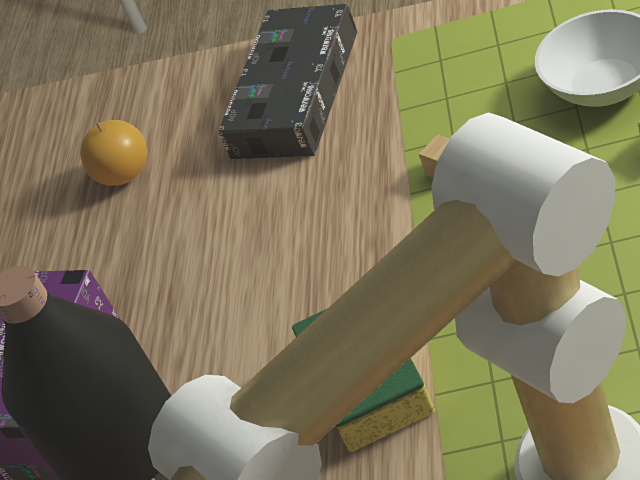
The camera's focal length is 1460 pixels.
The Euclidean distance from the bowl at <592, 58> to the box at <289, 83> measures 0.27 m.
The Euclidean distance from pixel <626, 8> to pixel <371, 438> measures 0.49 m.
The Euclidean distance from pixel <306, 376> to pixel <119, 361> measures 0.12 m.
The Euclidean distance from pixel <346, 382> to pixel <573, 85> measures 0.54 m.
Pixel <306, 376> is at a depth of 0.81 m.
